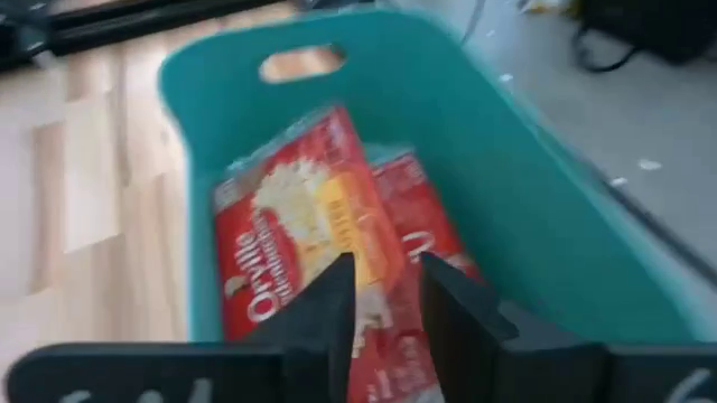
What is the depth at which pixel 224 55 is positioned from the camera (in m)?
0.23

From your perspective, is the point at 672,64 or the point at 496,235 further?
the point at 672,64

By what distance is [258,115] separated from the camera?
0.27 m

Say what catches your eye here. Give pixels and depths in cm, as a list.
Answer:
- squarish red popcorn bag [292, 246]: 19.1 cm

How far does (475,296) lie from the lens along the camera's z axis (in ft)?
0.25

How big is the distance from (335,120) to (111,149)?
0.832 feet

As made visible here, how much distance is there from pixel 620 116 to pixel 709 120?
34.5 cm

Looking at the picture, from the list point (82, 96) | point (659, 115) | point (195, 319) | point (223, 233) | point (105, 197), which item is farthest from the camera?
point (659, 115)

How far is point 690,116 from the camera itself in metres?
1.47

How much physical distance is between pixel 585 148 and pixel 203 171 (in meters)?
1.51

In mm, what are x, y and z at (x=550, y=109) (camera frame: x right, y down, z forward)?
(812, -396, 1516)

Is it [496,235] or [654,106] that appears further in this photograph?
[654,106]

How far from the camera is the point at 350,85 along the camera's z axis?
0.903 ft

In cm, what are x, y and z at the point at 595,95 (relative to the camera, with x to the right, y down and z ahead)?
(103.4, -46.8, 156.2)

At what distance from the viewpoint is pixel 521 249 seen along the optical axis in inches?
7.79

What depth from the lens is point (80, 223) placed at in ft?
0.96

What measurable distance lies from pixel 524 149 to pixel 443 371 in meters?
0.13

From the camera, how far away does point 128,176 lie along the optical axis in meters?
0.32
